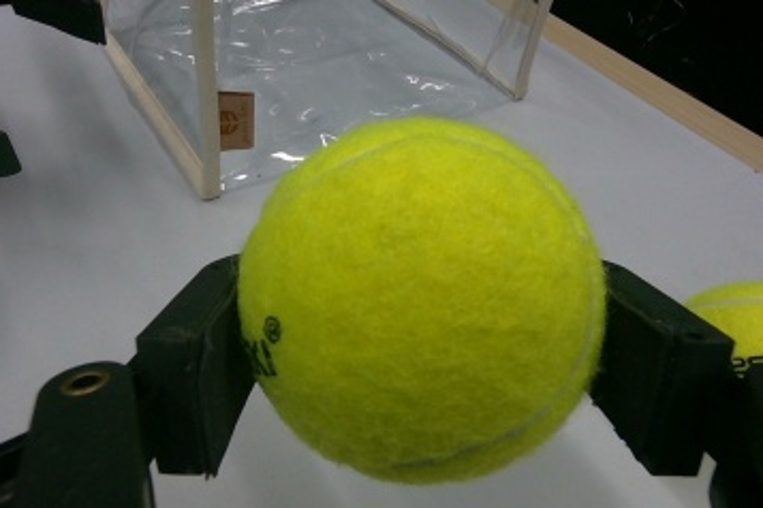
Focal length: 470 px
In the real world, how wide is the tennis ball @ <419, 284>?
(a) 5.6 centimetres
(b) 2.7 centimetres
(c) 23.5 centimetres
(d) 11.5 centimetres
a
